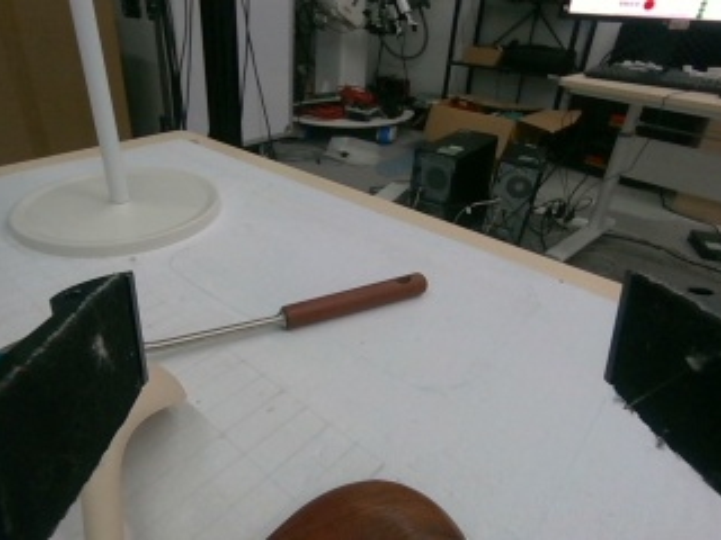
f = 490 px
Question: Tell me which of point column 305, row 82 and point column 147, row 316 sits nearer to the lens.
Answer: The nearer one is point column 147, row 316.

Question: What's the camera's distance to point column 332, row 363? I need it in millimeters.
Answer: Maybe 330 mm.

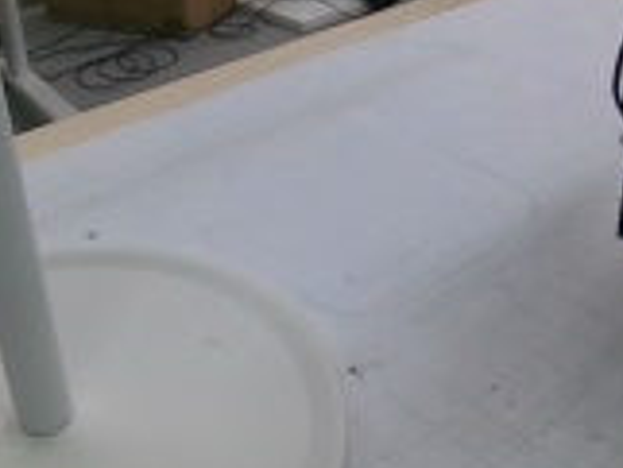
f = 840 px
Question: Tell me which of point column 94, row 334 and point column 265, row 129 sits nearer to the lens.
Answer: The nearer one is point column 94, row 334.

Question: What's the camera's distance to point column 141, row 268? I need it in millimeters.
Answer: Maybe 361 mm.

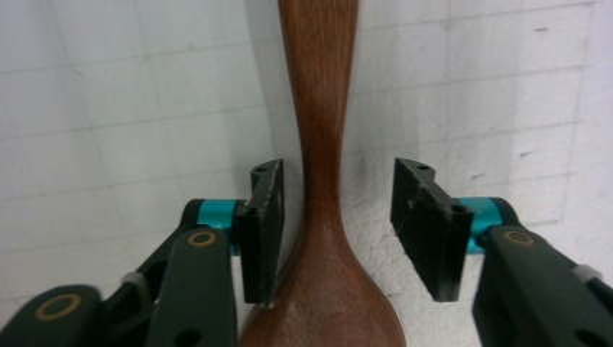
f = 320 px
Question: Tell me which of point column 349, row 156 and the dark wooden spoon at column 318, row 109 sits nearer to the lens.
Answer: The nearer one is the dark wooden spoon at column 318, row 109.

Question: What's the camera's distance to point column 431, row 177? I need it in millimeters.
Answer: Maybe 82 mm.

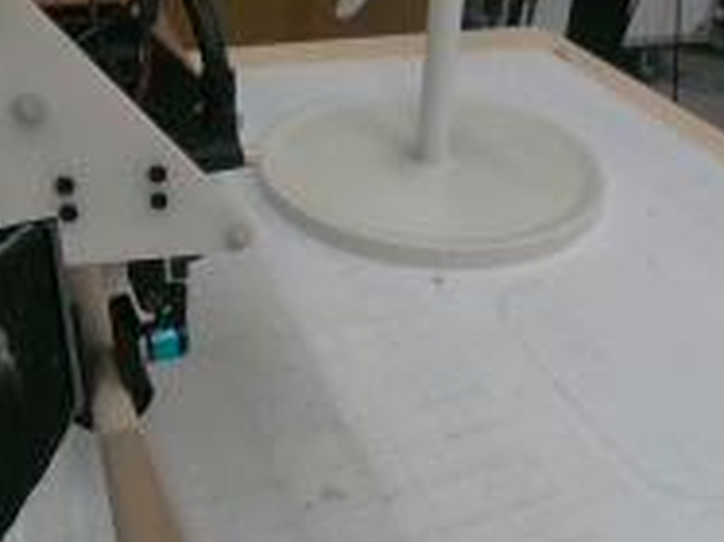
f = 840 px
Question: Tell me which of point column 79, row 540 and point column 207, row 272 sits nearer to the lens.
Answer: The nearer one is point column 79, row 540.

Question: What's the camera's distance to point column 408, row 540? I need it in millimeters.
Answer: Maybe 293 mm.

